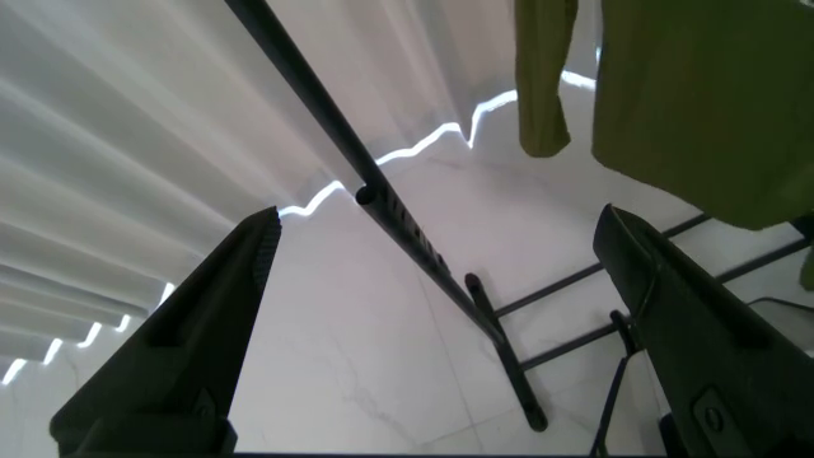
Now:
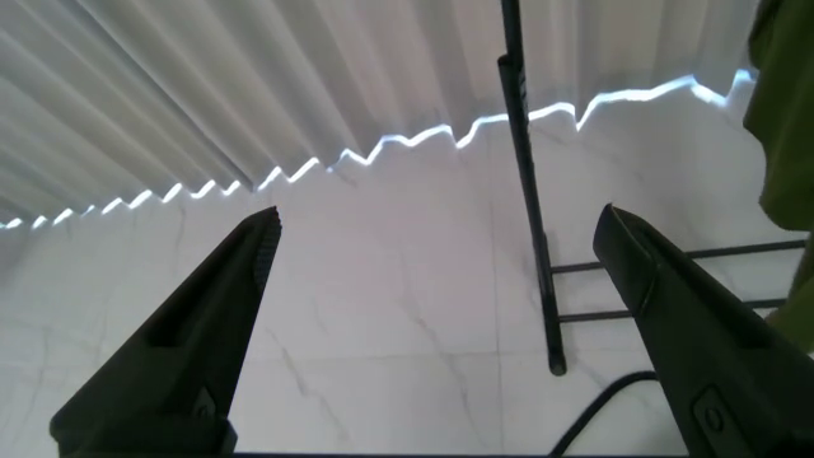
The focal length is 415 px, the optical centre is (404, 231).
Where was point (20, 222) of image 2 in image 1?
out of view
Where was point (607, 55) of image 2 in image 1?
[473, 67]
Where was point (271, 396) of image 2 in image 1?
out of view
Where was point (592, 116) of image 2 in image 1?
[479, 130]
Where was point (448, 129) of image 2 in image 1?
[340, 185]
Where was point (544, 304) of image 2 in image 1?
[501, 354]
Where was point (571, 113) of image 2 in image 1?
[459, 132]
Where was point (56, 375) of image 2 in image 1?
out of view
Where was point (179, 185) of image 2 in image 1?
[58, 338]
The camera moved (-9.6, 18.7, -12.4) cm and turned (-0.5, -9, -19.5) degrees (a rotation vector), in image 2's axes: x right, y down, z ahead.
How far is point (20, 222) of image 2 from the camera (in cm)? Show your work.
In image 1: out of view, so can't triangulate
Depth ≈ 218.4 cm
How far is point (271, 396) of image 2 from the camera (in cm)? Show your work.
In image 1: out of view, so can't triangulate
Depth ≈ 120.4 cm
